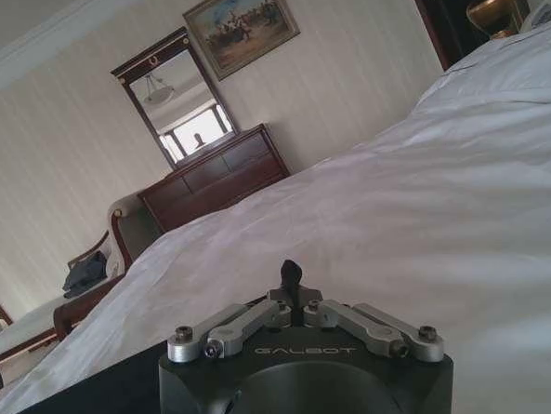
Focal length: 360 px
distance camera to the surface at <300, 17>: 304.3 centimetres
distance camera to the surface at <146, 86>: 313.5 centimetres
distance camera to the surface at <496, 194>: 40.9 centimetres
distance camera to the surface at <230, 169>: 286.0 centimetres
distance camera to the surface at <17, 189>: 339.3 centimetres
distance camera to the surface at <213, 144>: 323.6 centimetres
